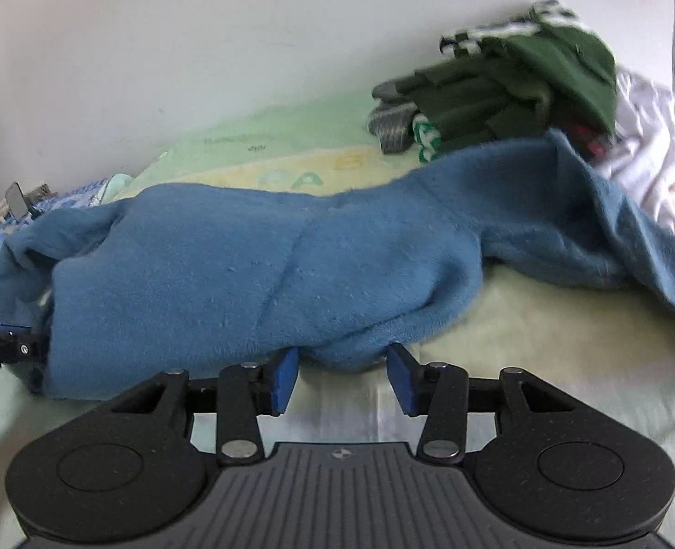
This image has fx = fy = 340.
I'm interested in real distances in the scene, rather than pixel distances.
- distance between the point at 142,305 and the point at 340,396: 4 inches
- the big blue fleece garment located at 261,266 depth value: 6 inches
- 3D distance between the point at 336,416 and the big blue fleece garment located at 261,266: 3 inches
- the point at 336,416 distance from lens: 6 inches
- depth of the point at 471,110: 11 inches
- the point at 430,109 observed depth: 12 inches
